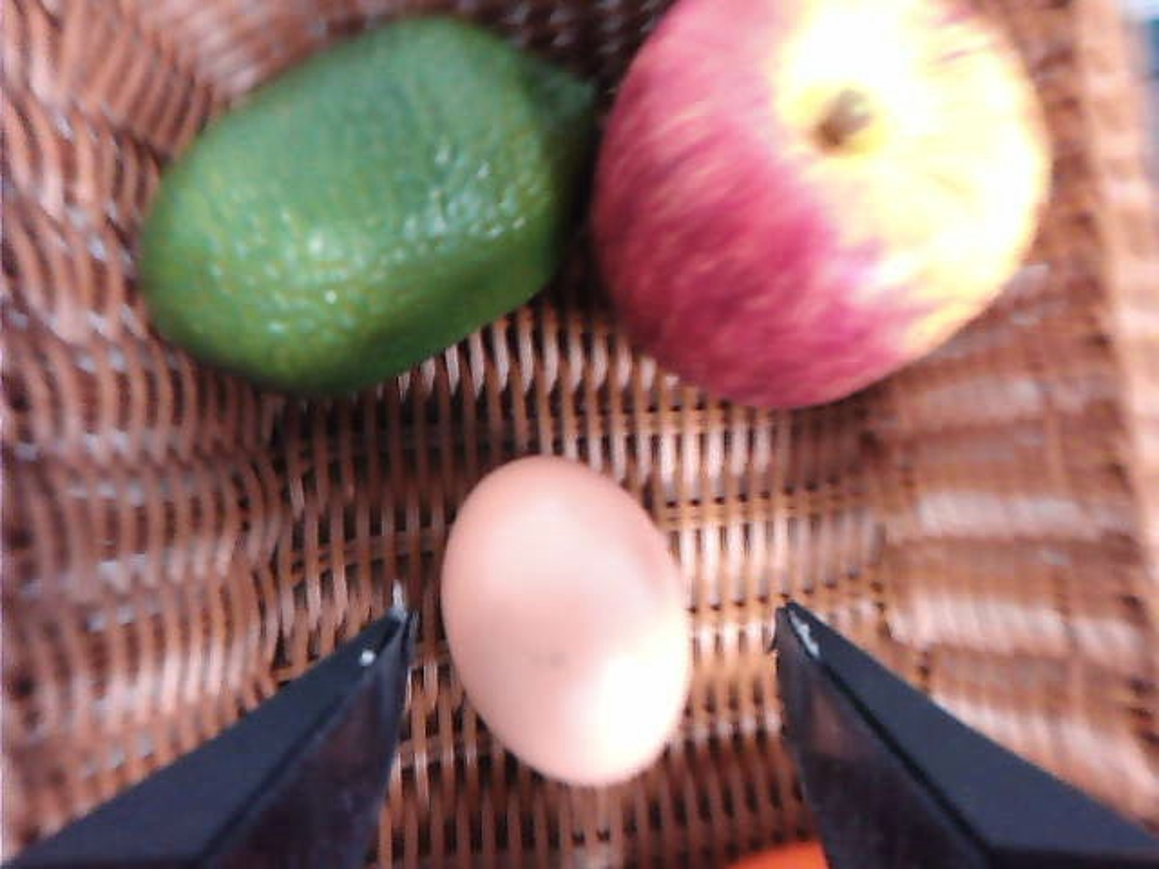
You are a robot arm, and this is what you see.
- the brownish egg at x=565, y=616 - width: 4.4 cm
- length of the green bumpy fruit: 8.3 cm
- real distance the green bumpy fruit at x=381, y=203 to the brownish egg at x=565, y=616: 7.3 cm
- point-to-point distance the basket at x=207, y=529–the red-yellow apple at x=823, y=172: 12.4 cm
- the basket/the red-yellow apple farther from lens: the basket
